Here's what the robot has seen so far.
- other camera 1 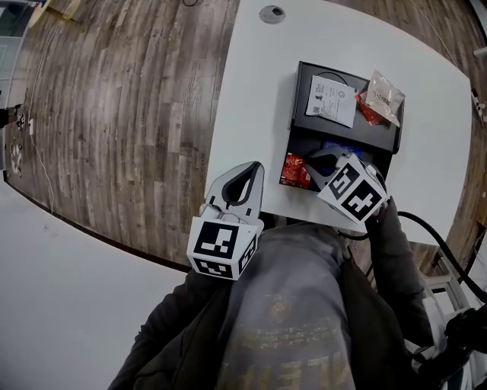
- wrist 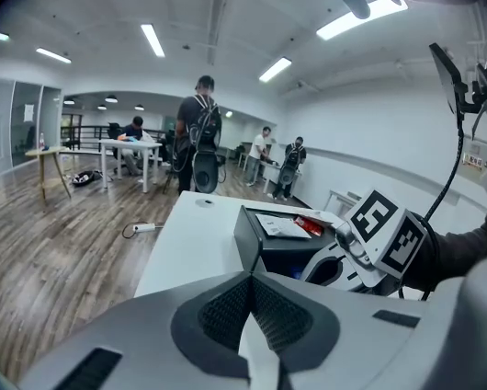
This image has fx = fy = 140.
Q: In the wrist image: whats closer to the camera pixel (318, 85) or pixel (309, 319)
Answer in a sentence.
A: It's pixel (309, 319).
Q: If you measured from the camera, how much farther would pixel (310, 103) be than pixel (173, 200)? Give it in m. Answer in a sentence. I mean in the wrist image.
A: That's about 1.17 meters.
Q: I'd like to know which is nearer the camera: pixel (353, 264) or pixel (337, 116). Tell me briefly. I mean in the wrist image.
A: Going with pixel (353, 264).
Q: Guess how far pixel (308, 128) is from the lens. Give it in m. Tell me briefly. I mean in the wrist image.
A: Around 3.27 meters.
